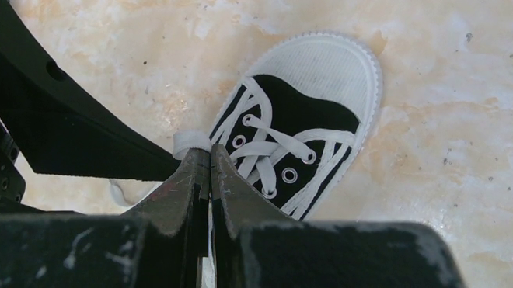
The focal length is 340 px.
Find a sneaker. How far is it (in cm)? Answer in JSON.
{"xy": [294, 121], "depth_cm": 20.1}
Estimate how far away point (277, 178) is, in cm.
18.9
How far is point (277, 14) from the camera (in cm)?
26.6
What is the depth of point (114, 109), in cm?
30.3
